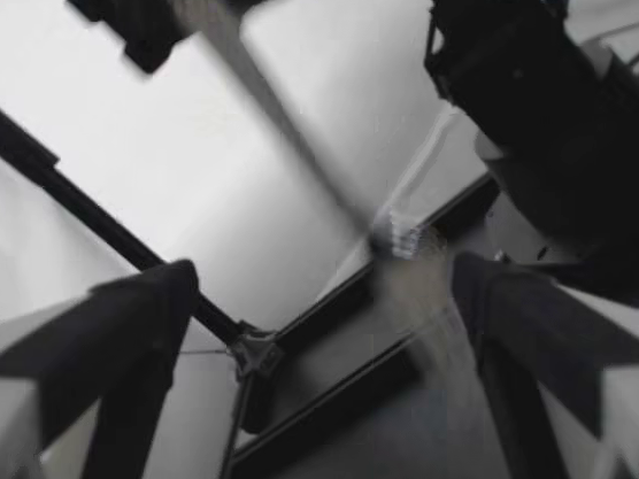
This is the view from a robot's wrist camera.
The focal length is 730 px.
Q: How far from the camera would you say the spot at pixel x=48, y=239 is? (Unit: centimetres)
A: 77.8
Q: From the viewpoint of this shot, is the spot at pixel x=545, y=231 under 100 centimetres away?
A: Yes
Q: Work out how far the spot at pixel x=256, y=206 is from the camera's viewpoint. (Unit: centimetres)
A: 90.9
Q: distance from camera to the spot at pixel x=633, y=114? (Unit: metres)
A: 0.476
